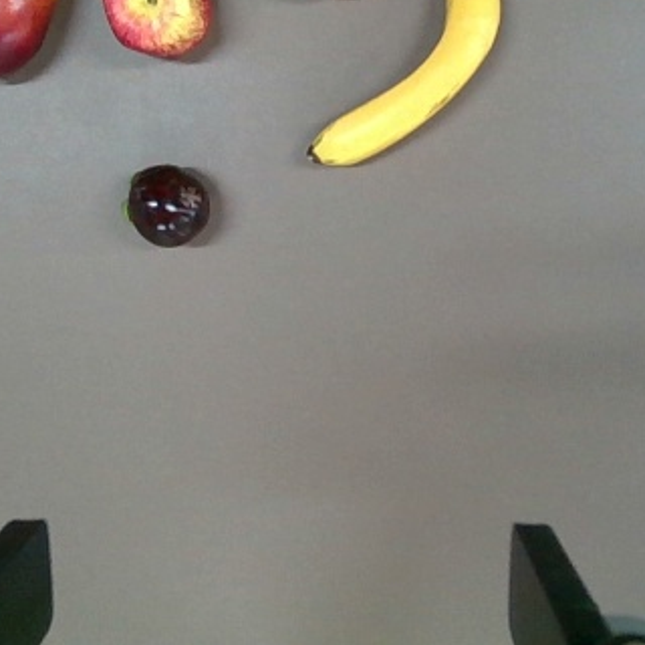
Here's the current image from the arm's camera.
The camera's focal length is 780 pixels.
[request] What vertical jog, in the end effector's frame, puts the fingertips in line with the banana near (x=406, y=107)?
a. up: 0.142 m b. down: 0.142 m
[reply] a. up: 0.142 m
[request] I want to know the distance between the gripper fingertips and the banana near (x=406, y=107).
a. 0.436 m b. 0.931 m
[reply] a. 0.436 m
